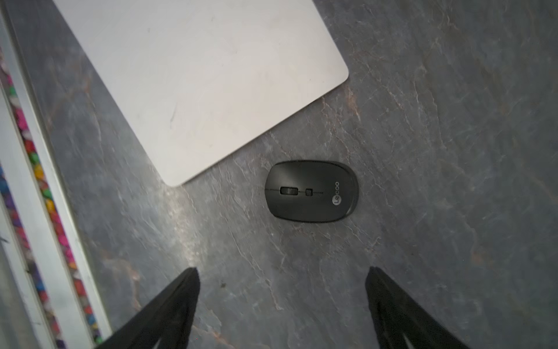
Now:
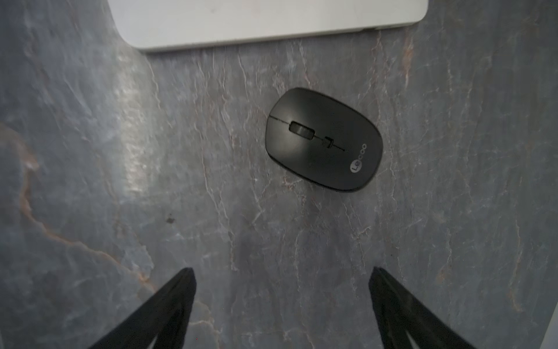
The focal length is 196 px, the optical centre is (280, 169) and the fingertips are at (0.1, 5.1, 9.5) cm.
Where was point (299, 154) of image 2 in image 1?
[294, 207]
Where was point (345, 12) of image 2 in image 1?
[290, 103]
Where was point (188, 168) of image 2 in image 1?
[224, 244]
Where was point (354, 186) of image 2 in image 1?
[342, 214]
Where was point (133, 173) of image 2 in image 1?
[192, 260]
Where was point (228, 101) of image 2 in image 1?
[236, 189]
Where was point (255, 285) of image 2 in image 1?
[300, 317]
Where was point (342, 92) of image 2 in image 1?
[311, 147]
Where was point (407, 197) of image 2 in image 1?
[402, 199]
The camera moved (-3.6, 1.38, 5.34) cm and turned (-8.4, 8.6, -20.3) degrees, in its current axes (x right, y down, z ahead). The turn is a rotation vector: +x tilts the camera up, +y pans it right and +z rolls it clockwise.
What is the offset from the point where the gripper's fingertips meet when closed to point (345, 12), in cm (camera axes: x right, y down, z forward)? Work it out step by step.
Same point in image 1: (290, 103)
Lens distortion: small
Without the rotation = (290, 103) rotated by (8.4, -8.6, 20.3) degrees = (290, 73)
Disparity in y = 73 - 12 = 61 px
Pixels from centre = 73 - 169 = -96 px
Depth = (focal length * move down - pixels from centre * move ahead) / disparity = (196 * 1.38 - (-96) * 5.34) / 61 = (270.48 - (-512.64)) / 61 = 783.12 / 61 = 12.8 cm
Right of the camera: about 4.2 cm
Down from the camera: about -9.6 cm
Offset = (right, down, depth) - fingertips = (4.2, -9.6, 12.8) - (0.1, 5.1, 9.5) = (4.1, -14.7, 3.3) cm
Between the fingers? no
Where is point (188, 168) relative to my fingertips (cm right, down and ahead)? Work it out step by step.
Same point in image 1: (224, 244)
Lens distortion: small, but non-square pixels can throw off triangulation
Depth by eye: about 14.0 cm
Right of the camera = (x - centre x) * depth / focal length = (188 - 280) * 14.0 / 196 = -6.6 cm
Down from the camera = (y - centre y) * depth / focal length = (168 - 169) * 14.0 / 196 = -0.1 cm
Offset = (right, down, depth) - fingertips = (-6.6, -0.1, 14.0) - (0.1, 5.1, 9.5) = (-6.7, -5.2, 4.5) cm
Between the fingers? no
